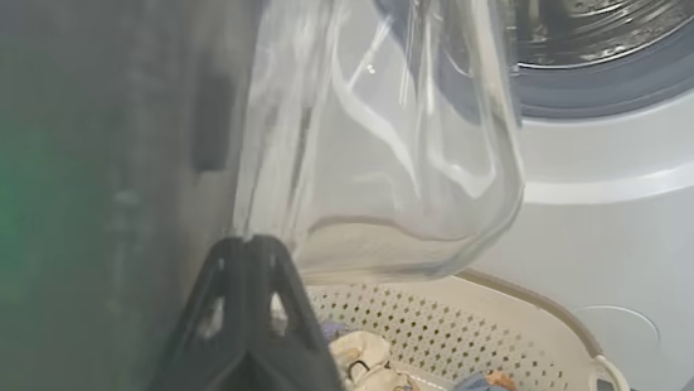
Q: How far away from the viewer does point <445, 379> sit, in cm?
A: Around 69 cm
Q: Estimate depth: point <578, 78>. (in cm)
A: Around 55 cm
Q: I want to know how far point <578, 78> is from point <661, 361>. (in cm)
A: Around 32 cm
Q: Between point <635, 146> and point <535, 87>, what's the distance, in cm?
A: Around 10 cm
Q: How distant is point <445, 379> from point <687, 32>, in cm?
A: Around 40 cm
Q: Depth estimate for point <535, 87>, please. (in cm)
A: Around 55 cm
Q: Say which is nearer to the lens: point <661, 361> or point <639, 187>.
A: Point <639, 187>
